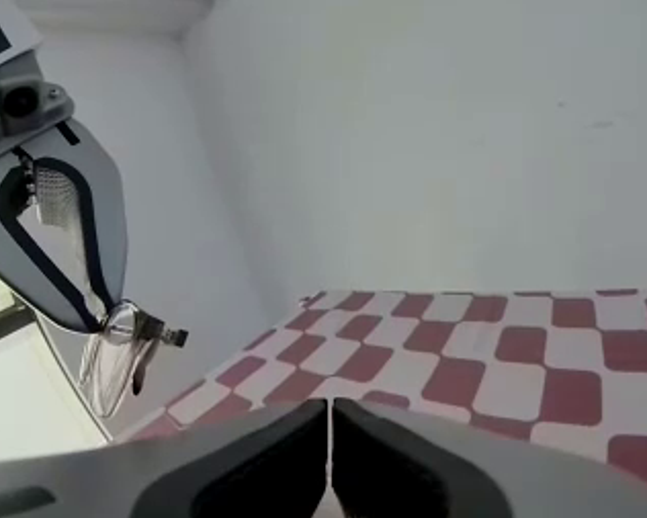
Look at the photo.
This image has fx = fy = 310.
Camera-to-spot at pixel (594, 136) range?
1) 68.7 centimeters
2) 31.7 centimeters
1) 68.7 centimeters

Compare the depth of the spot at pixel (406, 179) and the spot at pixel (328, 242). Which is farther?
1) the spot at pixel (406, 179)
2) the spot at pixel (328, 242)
2) the spot at pixel (328, 242)

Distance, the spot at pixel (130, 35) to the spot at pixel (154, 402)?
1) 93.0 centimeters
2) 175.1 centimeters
2) 175.1 centimeters

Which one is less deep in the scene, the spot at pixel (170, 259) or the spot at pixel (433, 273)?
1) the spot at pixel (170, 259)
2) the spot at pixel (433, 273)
2) the spot at pixel (433, 273)

